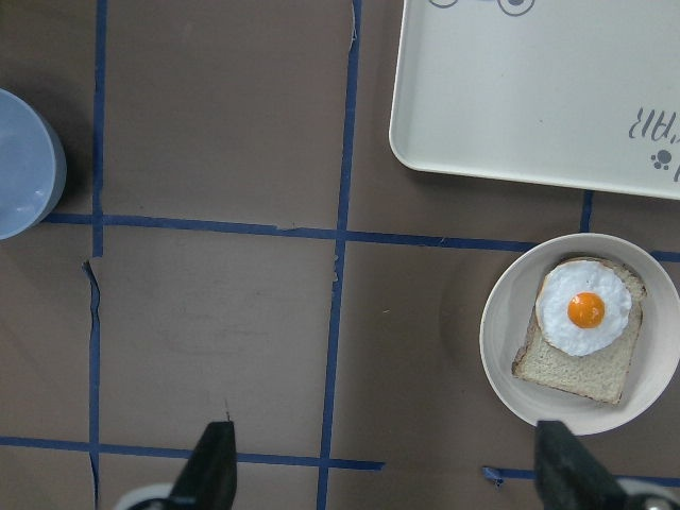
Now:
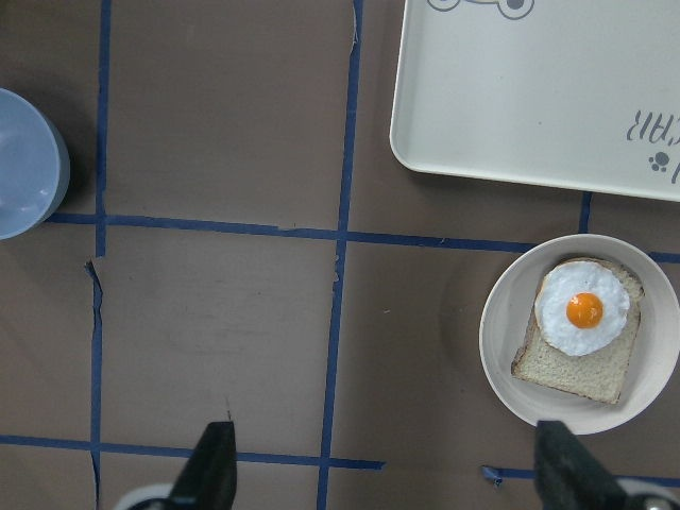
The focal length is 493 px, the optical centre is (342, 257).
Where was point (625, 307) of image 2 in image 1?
[627, 307]
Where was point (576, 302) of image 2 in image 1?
[577, 301]
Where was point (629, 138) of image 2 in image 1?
[631, 136]
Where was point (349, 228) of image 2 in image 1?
[348, 228]
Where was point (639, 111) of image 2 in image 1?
[641, 108]
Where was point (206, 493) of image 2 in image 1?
on the gripper
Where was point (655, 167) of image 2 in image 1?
[657, 165]
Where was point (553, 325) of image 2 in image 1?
[554, 325]
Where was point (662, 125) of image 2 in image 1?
[664, 123]
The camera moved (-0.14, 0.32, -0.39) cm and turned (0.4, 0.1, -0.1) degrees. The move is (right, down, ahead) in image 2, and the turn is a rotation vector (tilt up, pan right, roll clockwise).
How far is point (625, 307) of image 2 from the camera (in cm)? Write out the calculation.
Same point in image 1: (627, 307)
Lens distortion: small
Corrected for the turn = (627, 307) rotated by (-0.4, -0.1, 0.1) degrees = (626, 311)
Shift in y = 311 − 307 = 4 px, too small to triangulate
Estimated depth ≈ 47.8 cm
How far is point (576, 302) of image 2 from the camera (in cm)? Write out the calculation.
Same point in image 1: (577, 301)
Lens distortion: small
Corrected for the turn = (577, 301) rotated by (-0.4, -0.1, 0.1) degrees = (576, 305)
Shift in y = 305 − 302 = 3 px, too small to triangulate
Estimated depth ≈ 47.1 cm
